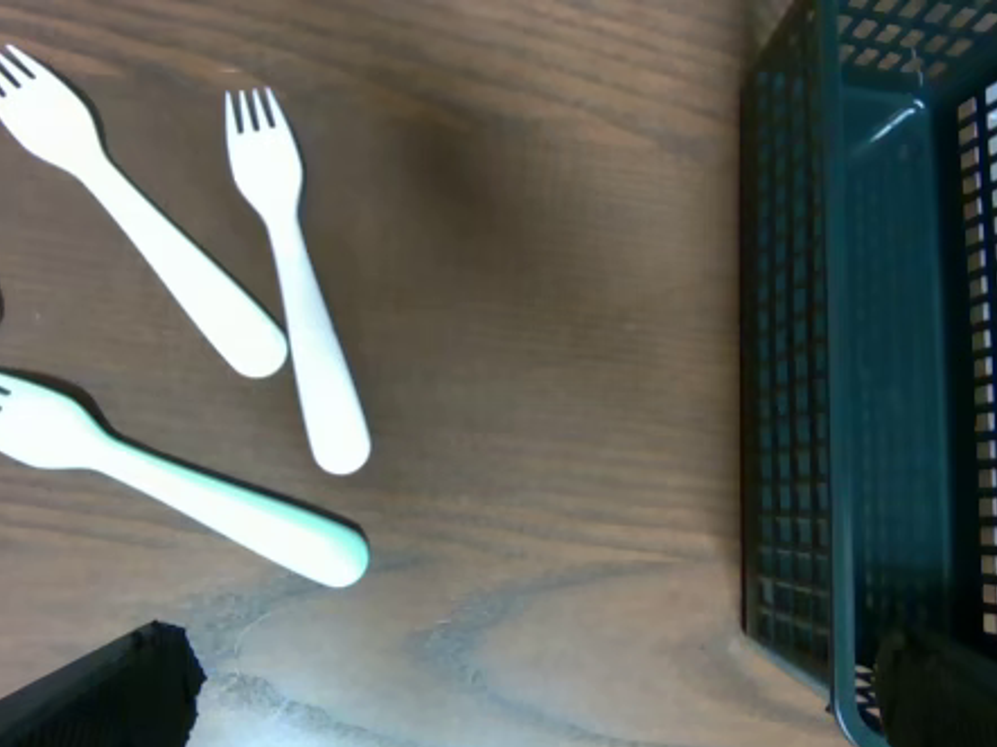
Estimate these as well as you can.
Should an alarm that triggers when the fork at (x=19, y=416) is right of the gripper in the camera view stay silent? yes
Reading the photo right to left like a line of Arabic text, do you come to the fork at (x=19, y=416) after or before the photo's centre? after
